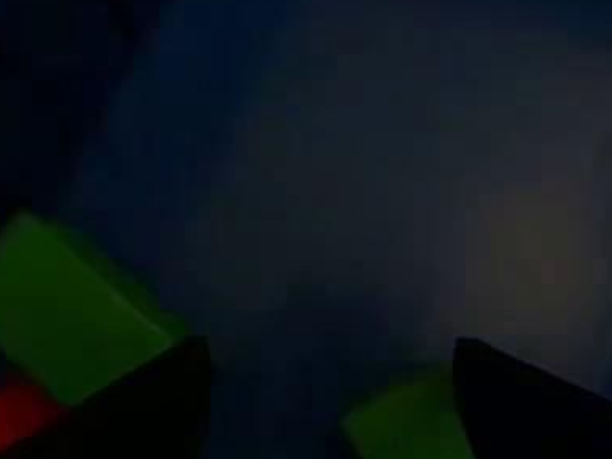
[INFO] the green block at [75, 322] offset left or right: Left: 0.060 m.
